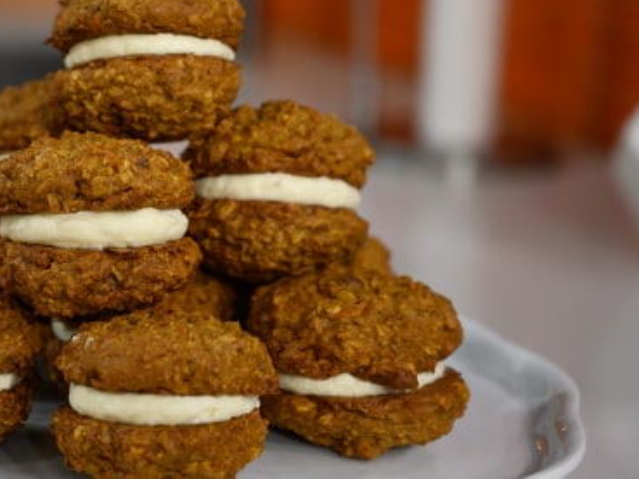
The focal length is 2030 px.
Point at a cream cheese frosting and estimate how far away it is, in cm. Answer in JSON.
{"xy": [158, 407], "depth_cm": 63.8}
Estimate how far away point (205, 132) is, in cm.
71.8
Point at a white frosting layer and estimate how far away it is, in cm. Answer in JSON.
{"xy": [96, 229], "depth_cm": 66.8}
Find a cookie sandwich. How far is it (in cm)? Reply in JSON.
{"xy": [89, 225], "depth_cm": 66.7}
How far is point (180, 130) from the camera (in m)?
0.713
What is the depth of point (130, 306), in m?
0.674
